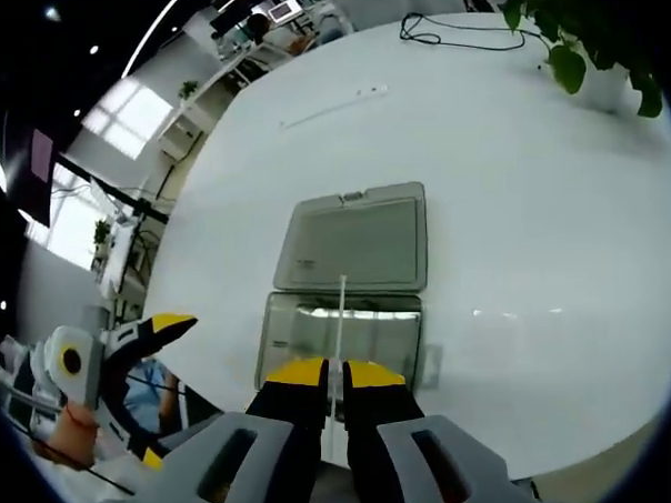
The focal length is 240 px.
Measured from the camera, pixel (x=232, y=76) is 2.928m away.
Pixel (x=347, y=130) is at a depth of 0.366m.
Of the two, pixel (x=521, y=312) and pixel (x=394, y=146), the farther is pixel (x=394, y=146).
